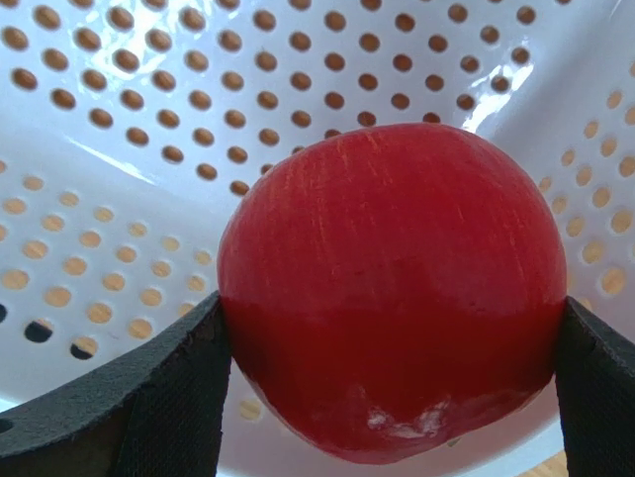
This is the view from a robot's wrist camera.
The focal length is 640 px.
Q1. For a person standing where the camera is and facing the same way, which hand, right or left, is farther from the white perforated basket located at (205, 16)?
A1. right

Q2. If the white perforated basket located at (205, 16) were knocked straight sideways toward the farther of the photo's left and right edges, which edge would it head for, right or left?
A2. right

